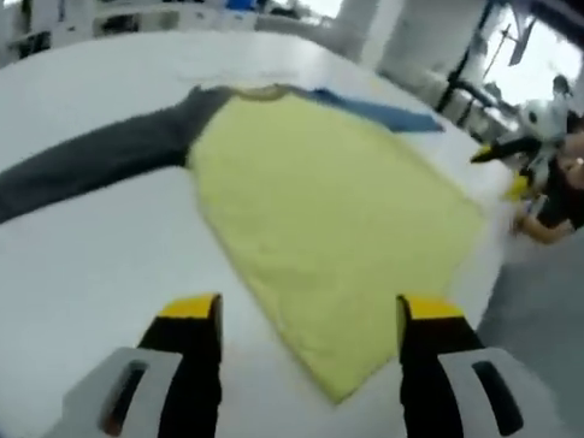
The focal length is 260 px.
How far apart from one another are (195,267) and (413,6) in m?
5.31

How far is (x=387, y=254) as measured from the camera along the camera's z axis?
0.778ft

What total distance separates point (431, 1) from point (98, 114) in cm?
520.3

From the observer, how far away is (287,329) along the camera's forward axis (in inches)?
6.69

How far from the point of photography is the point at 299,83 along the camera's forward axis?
1.662 feet

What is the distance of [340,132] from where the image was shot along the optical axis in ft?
1.21

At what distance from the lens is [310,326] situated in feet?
0.57

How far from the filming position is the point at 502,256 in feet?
0.92

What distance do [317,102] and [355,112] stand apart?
0.265 feet

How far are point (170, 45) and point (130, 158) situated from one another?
1.836 feet

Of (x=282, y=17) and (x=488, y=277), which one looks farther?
(x=282, y=17)

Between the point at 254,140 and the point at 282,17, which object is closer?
the point at 254,140

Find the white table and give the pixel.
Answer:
(69, 267)

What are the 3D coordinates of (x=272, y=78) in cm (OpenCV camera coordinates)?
(-4.5, -29.7, 48.7)

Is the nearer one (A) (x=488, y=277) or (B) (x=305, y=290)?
(B) (x=305, y=290)

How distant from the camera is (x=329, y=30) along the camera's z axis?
2560mm

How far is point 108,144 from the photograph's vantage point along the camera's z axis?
9.11 inches

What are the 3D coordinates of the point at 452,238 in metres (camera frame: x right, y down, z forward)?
(0.201, 0.031, 0.279)
